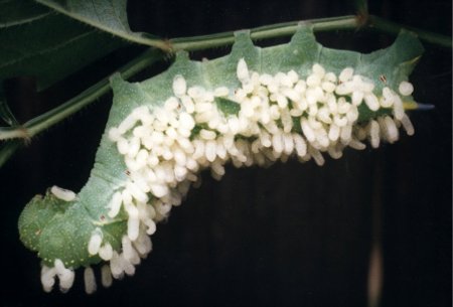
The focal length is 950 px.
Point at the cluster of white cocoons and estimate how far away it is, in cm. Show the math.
Pixel: (234, 141)
Edges: (46, 274), (409, 84)
Size in the image = √((409 - 46)² + (274 - 84)²) = 410 px
Physical size ≈ 5.8 cm
Depth = focal length · physical size / size in the image = 950 · 5.8 / 410 = 13.4 cm
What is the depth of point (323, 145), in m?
0.135
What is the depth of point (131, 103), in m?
0.137
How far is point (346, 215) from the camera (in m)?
0.175
